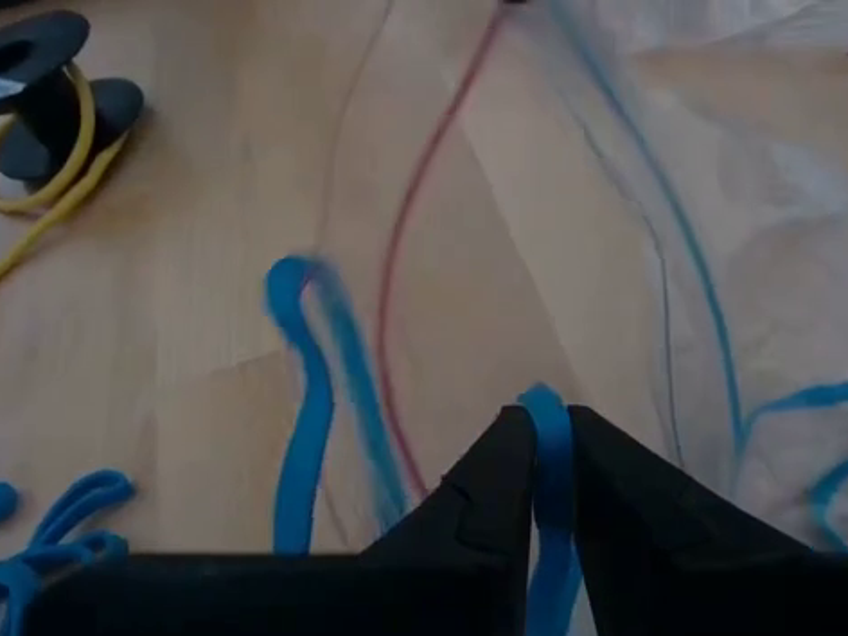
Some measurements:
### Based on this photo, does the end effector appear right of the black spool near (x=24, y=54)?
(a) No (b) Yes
b

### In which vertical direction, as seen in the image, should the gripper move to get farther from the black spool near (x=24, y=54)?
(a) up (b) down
b

